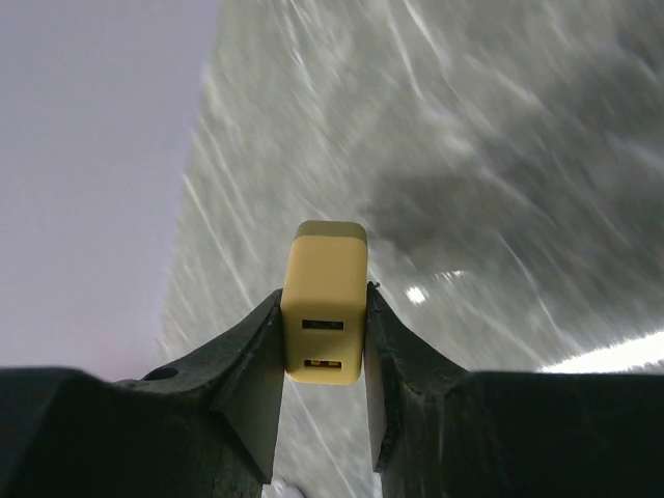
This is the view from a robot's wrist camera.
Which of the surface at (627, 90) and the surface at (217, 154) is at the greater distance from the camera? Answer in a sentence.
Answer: Of the surface at (627, 90) and the surface at (217, 154), the more distant from the viewpoint is the surface at (217, 154).
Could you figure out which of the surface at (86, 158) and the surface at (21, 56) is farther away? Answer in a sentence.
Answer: Of the pair the surface at (86, 158) and the surface at (21, 56), the one farther out is the surface at (86, 158).
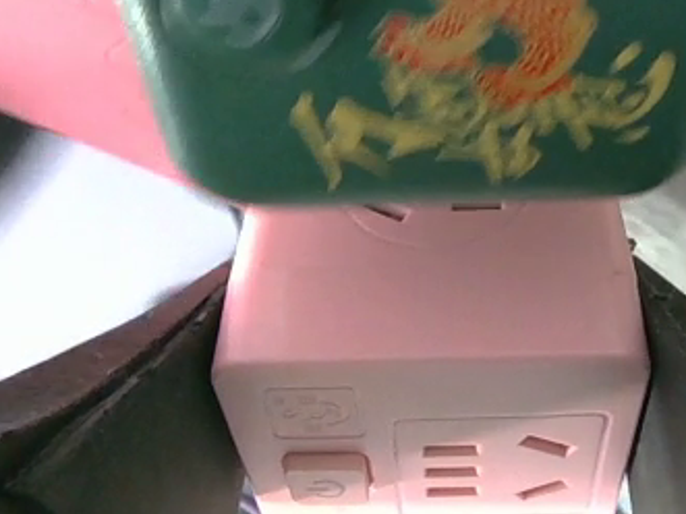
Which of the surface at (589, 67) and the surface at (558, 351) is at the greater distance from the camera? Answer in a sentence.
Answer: Of the surface at (589, 67) and the surface at (558, 351), the more distant from the viewpoint is the surface at (558, 351).
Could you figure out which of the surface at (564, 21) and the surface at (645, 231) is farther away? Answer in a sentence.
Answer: Of the pair the surface at (564, 21) and the surface at (645, 231), the one farther out is the surface at (645, 231).
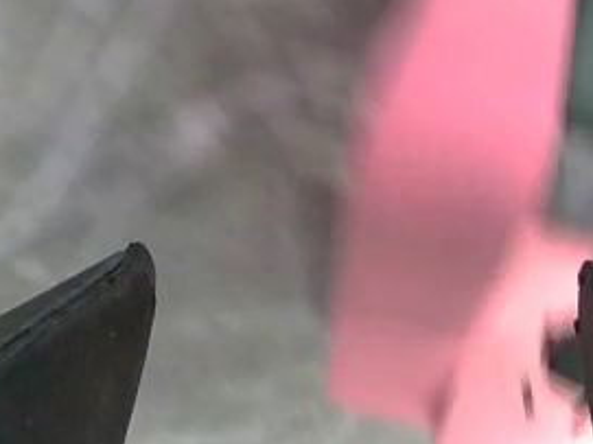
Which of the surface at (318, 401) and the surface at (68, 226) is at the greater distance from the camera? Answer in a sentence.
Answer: Of the surface at (318, 401) and the surface at (68, 226), the more distant from the viewpoint is the surface at (318, 401).
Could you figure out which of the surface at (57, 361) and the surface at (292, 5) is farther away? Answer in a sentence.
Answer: Of the pair the surface at (57, 361) and the surface at (292, 5), the one farther out is the surface at (292, 5).
